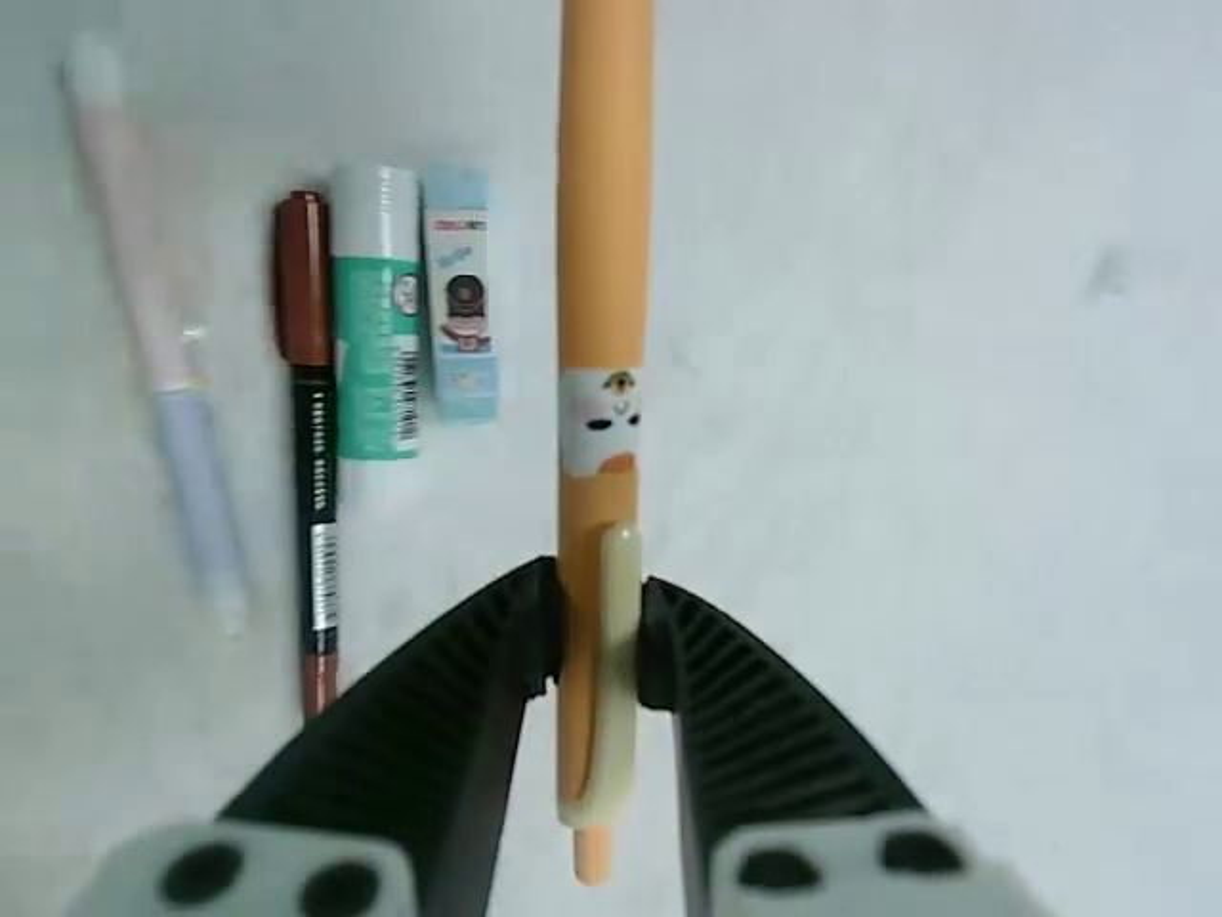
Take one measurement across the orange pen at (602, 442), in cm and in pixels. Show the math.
Actual size ≈ 1.1 cm
Opposite edges: (559, 441), (637, 443)
Size in the image = √((637 − 559)² + (443 − 441)²) = 78 px
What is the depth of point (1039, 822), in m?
0.295
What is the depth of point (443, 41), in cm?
21.1
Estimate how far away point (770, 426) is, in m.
0.248
